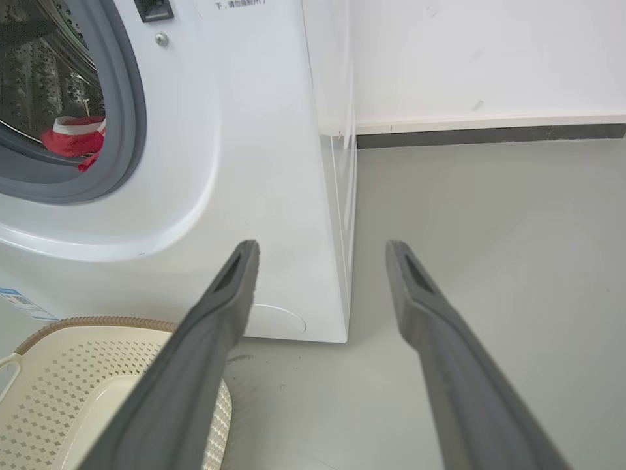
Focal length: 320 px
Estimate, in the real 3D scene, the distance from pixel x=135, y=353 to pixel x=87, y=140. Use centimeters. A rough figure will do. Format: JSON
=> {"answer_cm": 31}
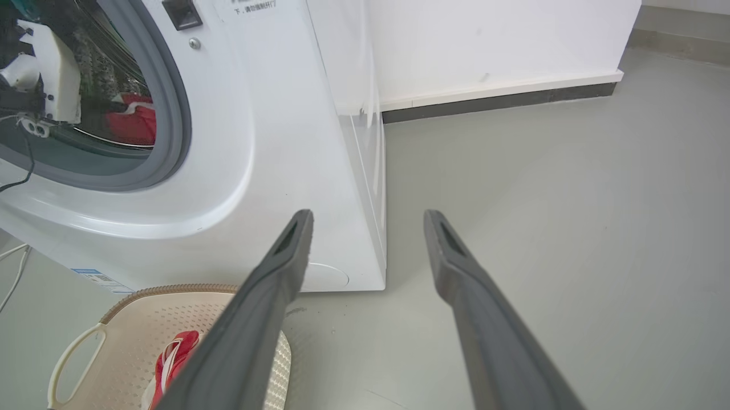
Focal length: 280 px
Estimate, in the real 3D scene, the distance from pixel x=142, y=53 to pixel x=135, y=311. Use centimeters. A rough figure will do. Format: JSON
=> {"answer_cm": 44}
